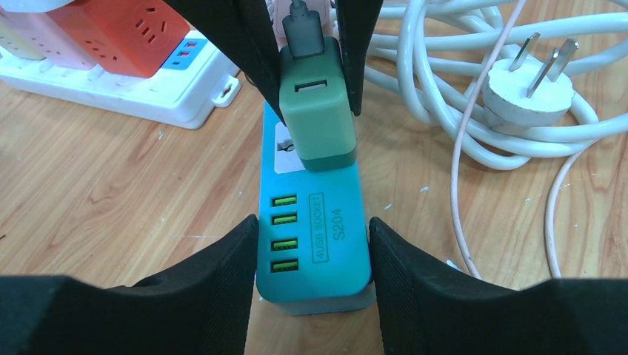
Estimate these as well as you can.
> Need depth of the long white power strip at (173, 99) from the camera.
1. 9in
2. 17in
1.
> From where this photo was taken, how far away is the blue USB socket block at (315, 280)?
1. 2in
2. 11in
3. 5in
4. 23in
3.
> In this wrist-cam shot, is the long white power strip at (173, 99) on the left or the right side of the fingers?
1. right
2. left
2.
